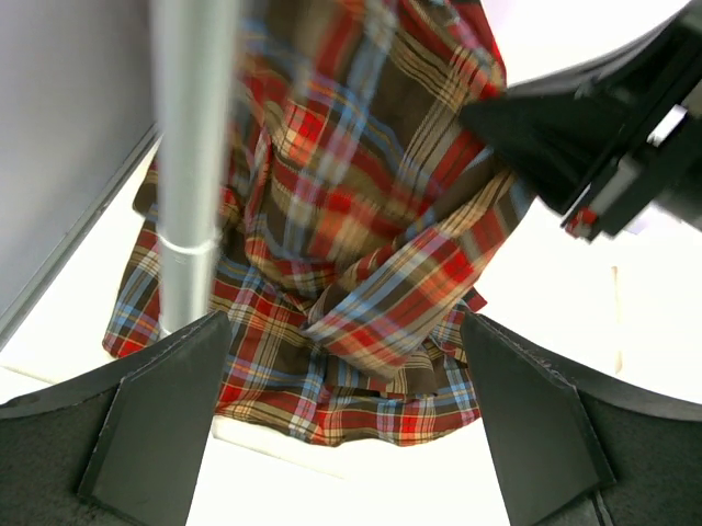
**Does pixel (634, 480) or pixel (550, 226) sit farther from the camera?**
Pixel (550, 226).

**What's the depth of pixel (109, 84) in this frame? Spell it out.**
Fifty centimetres.

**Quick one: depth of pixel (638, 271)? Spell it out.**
Seventy-six centimetres.

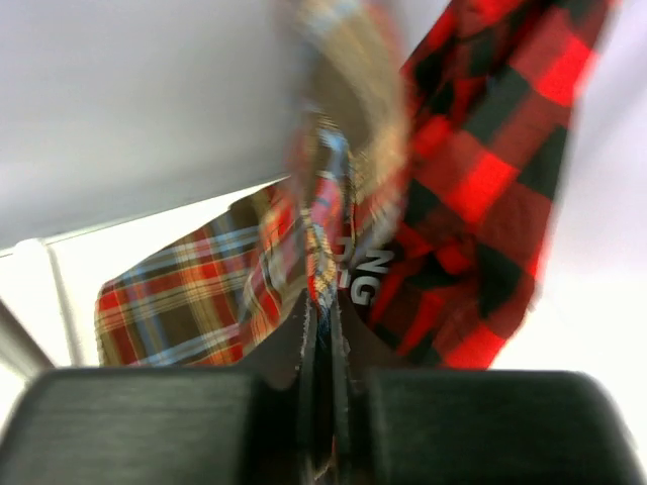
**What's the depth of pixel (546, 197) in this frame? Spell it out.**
Twenty-two centimetres.

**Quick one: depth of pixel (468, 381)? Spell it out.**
Three centimetres.

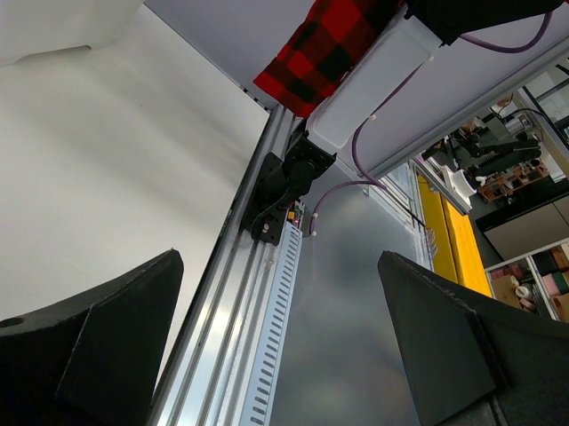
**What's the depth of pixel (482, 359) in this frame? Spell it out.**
Seven centimetres.

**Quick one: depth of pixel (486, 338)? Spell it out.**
Seven centimetres.

